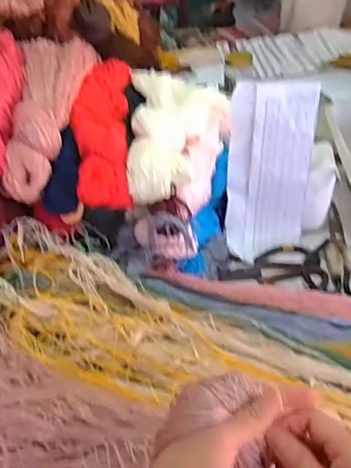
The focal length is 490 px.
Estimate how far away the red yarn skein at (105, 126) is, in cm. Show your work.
Edges: (99, 62), (102, 209)
Physical span ≈ 22.0 cm
Apparent span = √((102 − 99)² + (209 − 62)²) = 147 px
Distance = focal length × physical span ÷ apparent span = 490 × 22.0 ÷ 147 = 73.3 cm
